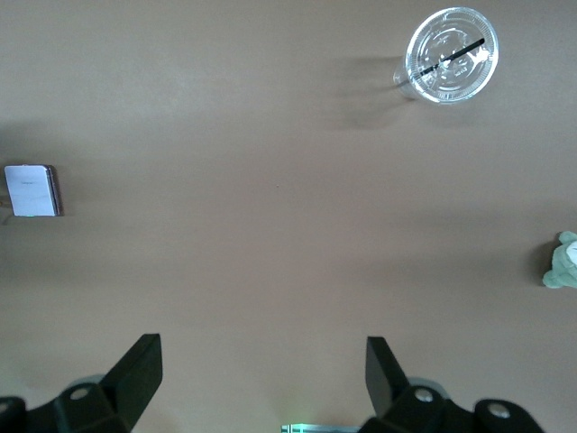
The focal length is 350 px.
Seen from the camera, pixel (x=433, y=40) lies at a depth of 40.4 centimeters.
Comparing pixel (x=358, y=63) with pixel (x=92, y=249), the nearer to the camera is pixel (x=358, y=63).
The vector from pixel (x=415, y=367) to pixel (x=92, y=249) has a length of 61.4 centimeters.
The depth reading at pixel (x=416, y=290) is 59.5 centimeters.
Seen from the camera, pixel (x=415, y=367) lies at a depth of 63.0 centimeters.
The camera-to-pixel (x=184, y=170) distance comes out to 56.7 centimeters.
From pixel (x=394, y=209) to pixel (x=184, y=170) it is 34.7 centimeters.
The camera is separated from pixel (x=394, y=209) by 56.4 centimeters.
